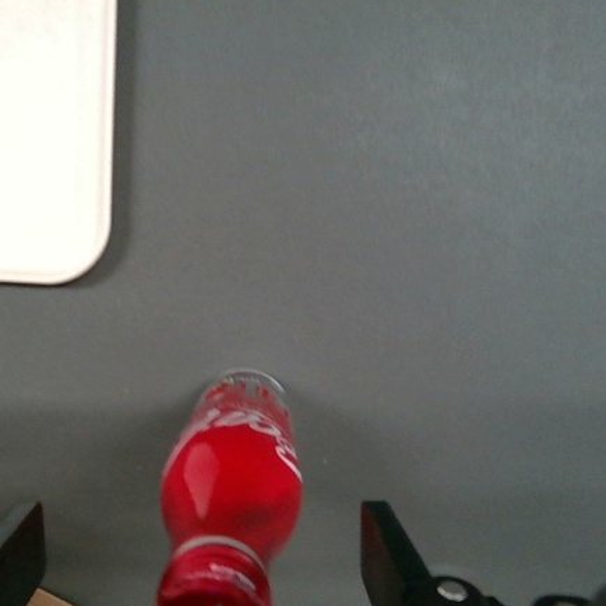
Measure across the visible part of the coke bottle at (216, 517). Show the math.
True size ≈ 4.3 cm
Edges: (162, 514), (297, 523)
Size in the image = sqrt((297 - 162)^2 + (523 - 514)^2) = 135 px
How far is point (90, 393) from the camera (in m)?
0.300
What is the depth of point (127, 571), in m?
0.308
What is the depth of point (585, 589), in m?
0.300
